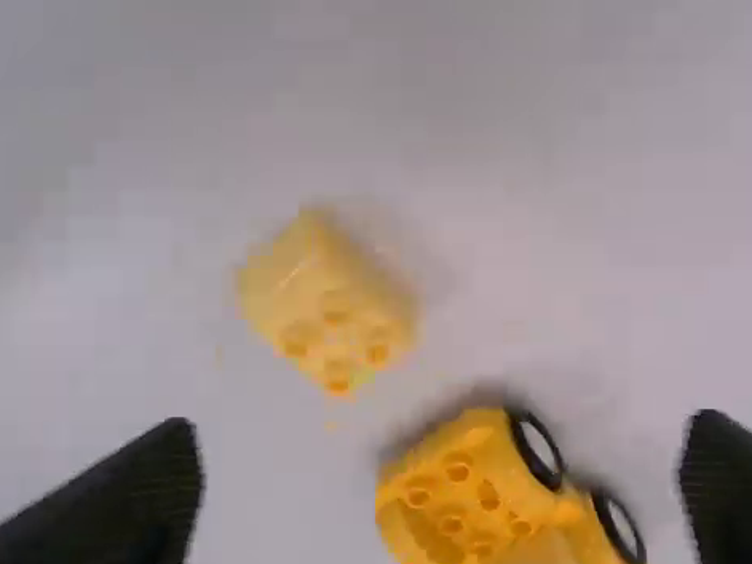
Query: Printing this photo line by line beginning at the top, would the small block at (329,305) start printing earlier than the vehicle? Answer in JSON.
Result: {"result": "yes"}
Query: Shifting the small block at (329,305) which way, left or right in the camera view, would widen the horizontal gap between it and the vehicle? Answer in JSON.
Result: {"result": "left"}
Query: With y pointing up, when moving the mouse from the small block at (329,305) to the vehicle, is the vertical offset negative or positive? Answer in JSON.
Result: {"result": "negative"}
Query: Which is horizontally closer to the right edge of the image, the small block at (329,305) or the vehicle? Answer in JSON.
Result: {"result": "the vehicle"}
